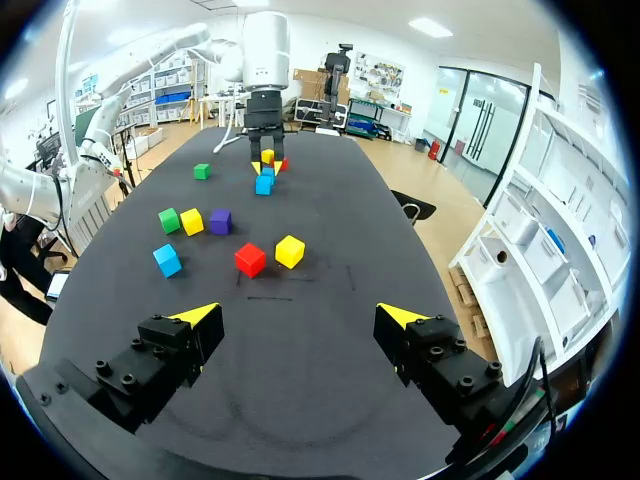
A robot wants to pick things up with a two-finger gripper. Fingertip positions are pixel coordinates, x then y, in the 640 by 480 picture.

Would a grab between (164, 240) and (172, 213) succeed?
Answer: Yes

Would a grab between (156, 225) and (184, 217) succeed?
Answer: Yes

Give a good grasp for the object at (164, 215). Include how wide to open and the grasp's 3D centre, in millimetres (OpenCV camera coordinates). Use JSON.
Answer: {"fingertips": [[157, 232], [179, 216]], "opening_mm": 54, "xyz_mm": [-246, -15, 321]}

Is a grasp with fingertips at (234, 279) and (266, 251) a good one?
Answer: Yes

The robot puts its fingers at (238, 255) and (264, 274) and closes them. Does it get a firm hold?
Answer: Yes

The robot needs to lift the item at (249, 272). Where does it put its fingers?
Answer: [[232, 264], [269, 264]]

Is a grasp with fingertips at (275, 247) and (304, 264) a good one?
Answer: Yes

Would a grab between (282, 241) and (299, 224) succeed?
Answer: No

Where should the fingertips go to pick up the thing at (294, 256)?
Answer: [[264, 248], [314, 265]]

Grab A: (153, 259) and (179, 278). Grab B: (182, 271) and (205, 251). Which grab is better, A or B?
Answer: A

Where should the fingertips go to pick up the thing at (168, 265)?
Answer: [[155, 270], [185, 260]]

